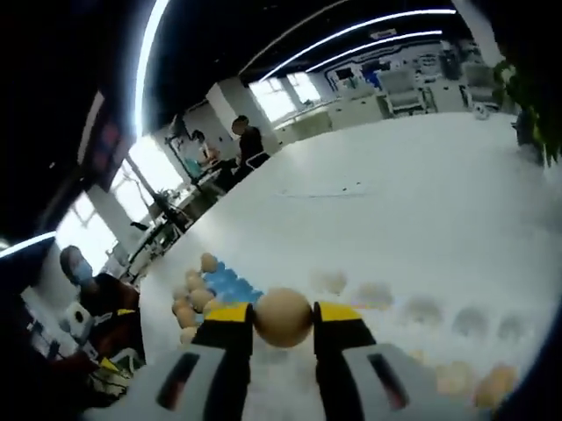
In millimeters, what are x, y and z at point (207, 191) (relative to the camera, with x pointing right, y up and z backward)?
(-988, 328, -2247)

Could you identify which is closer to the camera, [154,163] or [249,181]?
[249,181]

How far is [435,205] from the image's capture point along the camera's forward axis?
0.714ft

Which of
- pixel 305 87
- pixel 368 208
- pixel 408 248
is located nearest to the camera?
pixel 408 248

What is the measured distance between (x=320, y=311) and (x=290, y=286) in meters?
0.175

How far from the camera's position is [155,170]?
3.693m

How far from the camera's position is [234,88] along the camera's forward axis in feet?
12.009

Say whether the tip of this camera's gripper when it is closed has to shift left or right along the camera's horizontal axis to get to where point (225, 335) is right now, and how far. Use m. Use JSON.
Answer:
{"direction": "left", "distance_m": 0.037}

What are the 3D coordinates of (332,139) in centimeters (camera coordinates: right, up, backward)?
(22.7, 36.3, -78.4)

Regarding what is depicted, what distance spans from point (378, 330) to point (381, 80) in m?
2.525

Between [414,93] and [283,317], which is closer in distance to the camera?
[283,317]

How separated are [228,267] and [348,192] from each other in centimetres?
30.6

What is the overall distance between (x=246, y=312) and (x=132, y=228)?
4.920 meters

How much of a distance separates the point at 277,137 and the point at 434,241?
3.633m

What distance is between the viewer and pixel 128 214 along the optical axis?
3309 mm

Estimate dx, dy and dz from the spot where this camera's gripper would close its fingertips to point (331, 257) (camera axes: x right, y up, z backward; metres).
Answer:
(0.060, -0.006, -0.137)

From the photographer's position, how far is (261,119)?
427.7 centimetres

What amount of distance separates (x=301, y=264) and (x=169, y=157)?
4939 millimetres

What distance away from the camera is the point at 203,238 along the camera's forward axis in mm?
602

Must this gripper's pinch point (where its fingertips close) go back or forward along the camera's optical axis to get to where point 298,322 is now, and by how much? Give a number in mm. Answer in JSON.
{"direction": "back", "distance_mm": 35}

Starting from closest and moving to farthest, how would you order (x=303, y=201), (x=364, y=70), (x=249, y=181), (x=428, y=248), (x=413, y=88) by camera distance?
(x=428, y=248) → (x=303, y=201) → (x=249, y=181) → (x=413, y=88) → (x=364, y=70)

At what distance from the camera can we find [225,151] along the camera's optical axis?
471.0 cm

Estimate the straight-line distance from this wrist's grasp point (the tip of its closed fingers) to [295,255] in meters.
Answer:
0.181

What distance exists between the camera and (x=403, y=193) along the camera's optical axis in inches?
11.10

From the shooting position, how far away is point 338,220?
12.68 inches

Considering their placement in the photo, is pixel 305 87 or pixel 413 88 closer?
pixel 413 88

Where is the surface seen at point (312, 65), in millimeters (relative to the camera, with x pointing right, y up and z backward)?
(1081, 5743, -5171)
